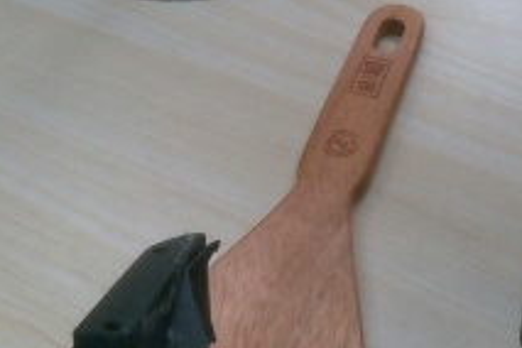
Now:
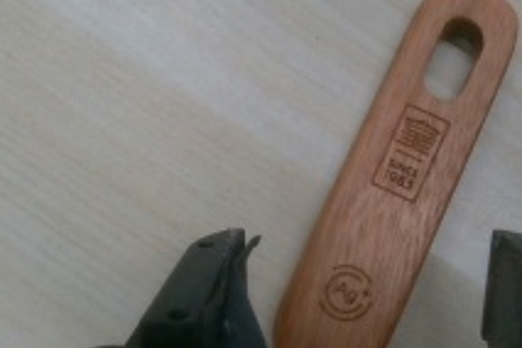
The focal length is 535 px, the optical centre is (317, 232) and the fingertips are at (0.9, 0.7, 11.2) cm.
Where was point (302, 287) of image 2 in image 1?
[313, 146]
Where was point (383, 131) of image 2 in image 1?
[353, 70]
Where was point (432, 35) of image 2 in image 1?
[375, 27]
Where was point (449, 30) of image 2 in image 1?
[385, 28]
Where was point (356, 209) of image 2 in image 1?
[341, 103]
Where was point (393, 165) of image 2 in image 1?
[361, 82]
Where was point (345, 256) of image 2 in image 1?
[338, 125]
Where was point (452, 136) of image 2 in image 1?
[394, 66]
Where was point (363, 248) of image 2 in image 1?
[349, 121]
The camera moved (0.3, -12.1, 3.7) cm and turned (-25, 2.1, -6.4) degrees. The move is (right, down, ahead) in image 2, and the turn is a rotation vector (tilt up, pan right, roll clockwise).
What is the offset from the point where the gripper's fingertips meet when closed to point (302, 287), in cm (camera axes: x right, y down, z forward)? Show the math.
In image 1: (313, 146)
Lens distortion: small
Without the rotation = (313, 146) rotated by (25, -2.1, 6.4) degrees = (317, -131)
Disparity in y = -131 - 287 = -418 px
Pixels from centre = -131 - 232 = -363 px
Depth = (focal length * move down - pixels from centre * move ahead) / disparity = (535 * (-12.1) - (-363) * 3.7) / (-418) = (-6473.5 - (-1343.1)) / (-418) = -5130.4 / (-418) = 12.3 cm
Right of the camera = (x - centre x) * depth / focal length = (302 - 317) * 12.3 / 535 = -0.3 cm
Down from the camera = (y - centre y) * depth / focal length = (287 - 232) * 12.3 / 535 = 1.3 cm
Offset = (right, down, depth) - fingertips = (-0.3, 1.3, 12.3) - (0.9, 0.7, 11.2) = (-1.2, 0.6, 1.1) cm
Between the fingers? maybe
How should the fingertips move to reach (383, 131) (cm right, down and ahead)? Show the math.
In image 1: (353, 70)
Lens distortion: small
Without the rotation = (353, 70) rotated by (25, -2.1, 6.4) degrees = (379, -239)
Disparity in y = -239 - 131 = -370 px
Pixels from centre = -239 - 232 = -471 px
Depth = (focal length * move down - pixels from centre * move ahead) / disparity = (535 * (-12.1) - (-471) * 3.7) / (-370) = (-6473.5 - (-1742.7)) / (-370) = -4730.8 / (-370) = 12.8 cm
Right of the camera = (x - centre x) * depth / focal length = (383 - 317) * 12.8 / 535 = 1.6 cm
Down from the camera = (y - centre y) * depth / focal length = (131 - 232) * 12.8 / 535 = -2.4 cm
Offset = (right, down, depth) - fingertips = (1.6, -2.4, 12.8) - (0.9, 0.7, 11.2) = (0.7, -3.1, 1.6) cm
Between the fingers? no
